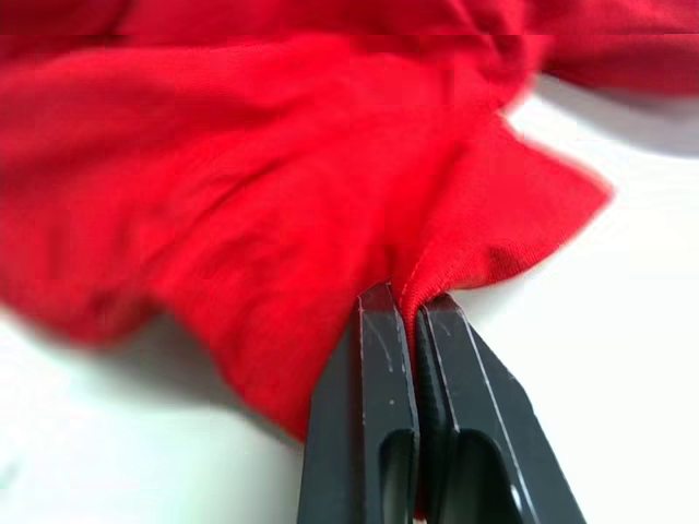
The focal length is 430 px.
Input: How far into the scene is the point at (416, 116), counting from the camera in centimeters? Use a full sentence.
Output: From the lens, the point at (416, 116) is about 14 cm away.
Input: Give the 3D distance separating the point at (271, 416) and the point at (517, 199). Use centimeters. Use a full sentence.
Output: In the real scene, the point at (271, 416) and the point at (517, 199) are separated by 8 cm, point to point.
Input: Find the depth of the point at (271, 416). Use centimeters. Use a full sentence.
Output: Measured from the camera, the point at (271, 416) is 9 cm away.
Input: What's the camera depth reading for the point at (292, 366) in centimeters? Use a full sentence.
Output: From the lens, the point at (292, 366) is about 9 cm away.
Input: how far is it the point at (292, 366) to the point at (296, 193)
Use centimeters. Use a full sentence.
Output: In the real scene, the point at (292, 366) and the point at (296, 193) are separated by 5 cm, point to point.
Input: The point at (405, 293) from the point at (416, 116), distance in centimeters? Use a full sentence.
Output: Between the point at (405, 293) and the point at (416, 116), the distance is 8 cm.
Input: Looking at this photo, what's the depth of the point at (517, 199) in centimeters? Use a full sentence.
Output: Relative to the camera, the point at (517, 199) sits at a depth of 11 cm.
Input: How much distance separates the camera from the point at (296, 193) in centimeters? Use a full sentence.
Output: The distance from the camera to the point at (296, 193) is 11 cm.
